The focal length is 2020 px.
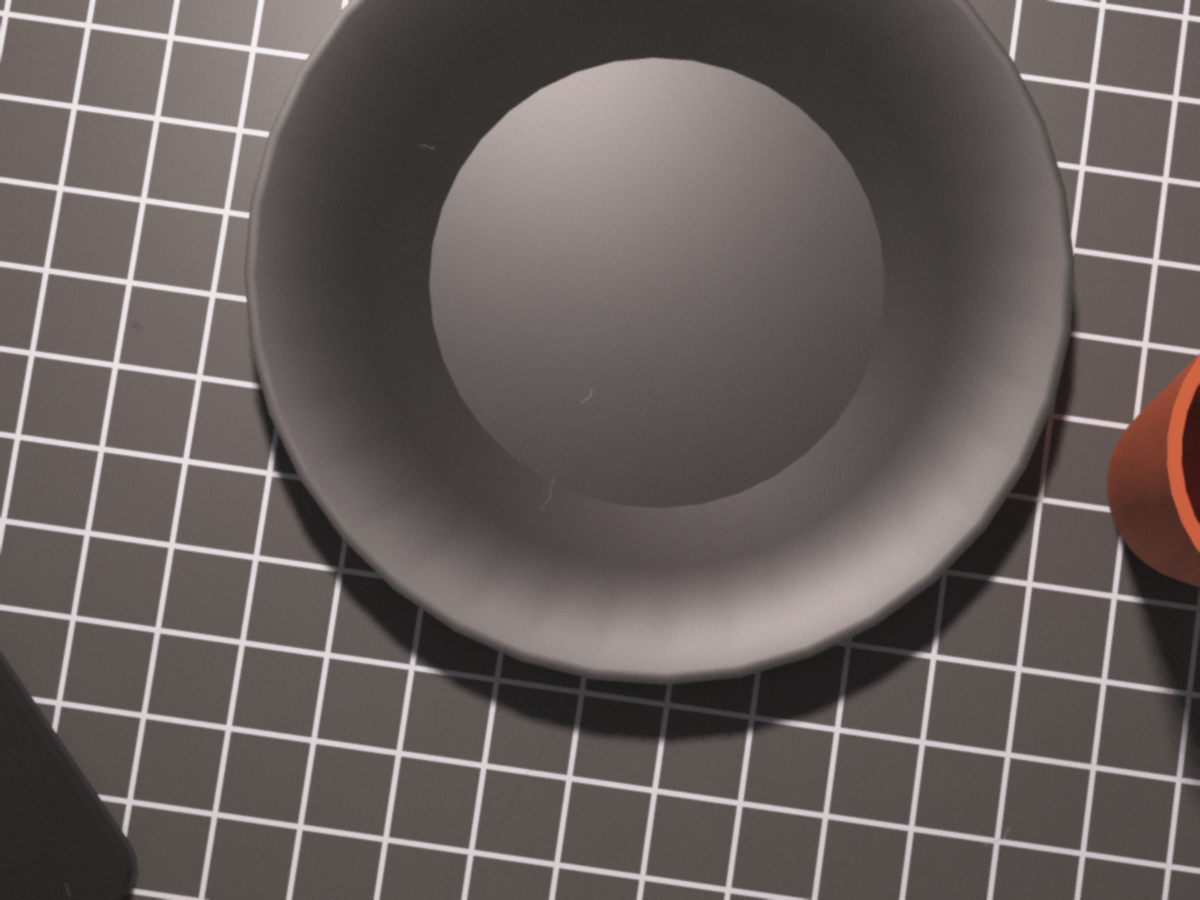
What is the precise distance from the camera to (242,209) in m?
0.515

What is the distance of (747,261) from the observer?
0.510 m

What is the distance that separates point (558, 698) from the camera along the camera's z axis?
0.504 m

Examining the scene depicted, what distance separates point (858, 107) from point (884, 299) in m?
0.049

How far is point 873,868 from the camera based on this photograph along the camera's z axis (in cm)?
50.1

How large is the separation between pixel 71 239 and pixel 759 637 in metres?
0.201

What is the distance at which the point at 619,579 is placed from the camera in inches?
19.49

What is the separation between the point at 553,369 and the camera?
0.508 m

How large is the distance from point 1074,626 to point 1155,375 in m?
0.067

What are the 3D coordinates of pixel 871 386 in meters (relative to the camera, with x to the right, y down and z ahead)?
(0.068, -0.016, 0.506)

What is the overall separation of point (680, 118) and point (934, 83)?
64mm

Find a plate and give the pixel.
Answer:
[659,314]

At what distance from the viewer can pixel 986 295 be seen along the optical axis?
0.499m

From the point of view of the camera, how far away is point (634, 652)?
19.06 inches

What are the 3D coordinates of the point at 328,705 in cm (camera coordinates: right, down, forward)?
(-6.8, 6.4, 50.4)
